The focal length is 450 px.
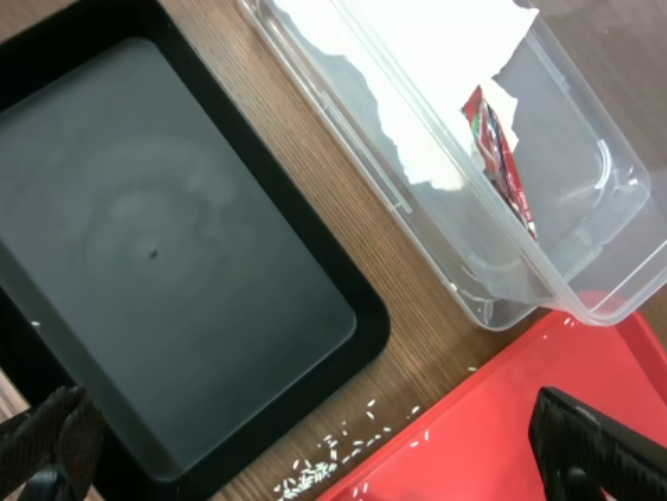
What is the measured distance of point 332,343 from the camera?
1.006 ft

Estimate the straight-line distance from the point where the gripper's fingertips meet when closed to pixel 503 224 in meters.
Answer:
0.17

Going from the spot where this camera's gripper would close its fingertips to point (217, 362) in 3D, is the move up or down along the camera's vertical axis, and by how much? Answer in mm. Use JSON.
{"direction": "down", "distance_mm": 38}

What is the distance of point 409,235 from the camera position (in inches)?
12.85

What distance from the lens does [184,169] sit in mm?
295

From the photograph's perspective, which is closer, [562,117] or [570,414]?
[570,414]

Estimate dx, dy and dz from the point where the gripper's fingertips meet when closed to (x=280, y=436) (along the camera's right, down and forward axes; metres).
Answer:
(-0.029, 0.083, 0.187)

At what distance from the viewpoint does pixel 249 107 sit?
310mm

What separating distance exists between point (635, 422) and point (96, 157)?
0.43 m

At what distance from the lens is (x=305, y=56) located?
317 mm

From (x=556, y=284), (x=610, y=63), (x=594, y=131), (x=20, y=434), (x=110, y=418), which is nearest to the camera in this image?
(x=20, y=434)

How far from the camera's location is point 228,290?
0.966ft

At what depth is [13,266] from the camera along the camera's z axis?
268 mm

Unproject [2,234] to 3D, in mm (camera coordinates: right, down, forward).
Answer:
(-204, -10, 268)

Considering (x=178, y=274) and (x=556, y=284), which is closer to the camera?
(x=556, y=284)

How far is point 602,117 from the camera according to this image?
0.36m

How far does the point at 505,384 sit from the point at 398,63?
0.773 feet

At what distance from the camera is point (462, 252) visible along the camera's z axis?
1.049ft

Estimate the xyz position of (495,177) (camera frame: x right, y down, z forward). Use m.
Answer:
(0.099, -0.045, 0.279)

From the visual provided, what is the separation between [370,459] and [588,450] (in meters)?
0.25

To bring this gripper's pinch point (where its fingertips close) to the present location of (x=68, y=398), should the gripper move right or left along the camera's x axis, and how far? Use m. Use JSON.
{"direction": "left", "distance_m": 0.046}

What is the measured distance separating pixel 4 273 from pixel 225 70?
0.19 metres

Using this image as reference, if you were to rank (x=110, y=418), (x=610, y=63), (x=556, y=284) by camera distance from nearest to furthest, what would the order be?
(x=556, y=284), (x=110, y=418), (x=610, y=63)

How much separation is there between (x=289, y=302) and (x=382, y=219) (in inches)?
3.49

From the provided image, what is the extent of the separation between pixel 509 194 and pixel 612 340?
170mm

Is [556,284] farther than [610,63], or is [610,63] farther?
[610,63]

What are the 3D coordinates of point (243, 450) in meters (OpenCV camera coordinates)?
(-0.057, 0.126, 0.281)
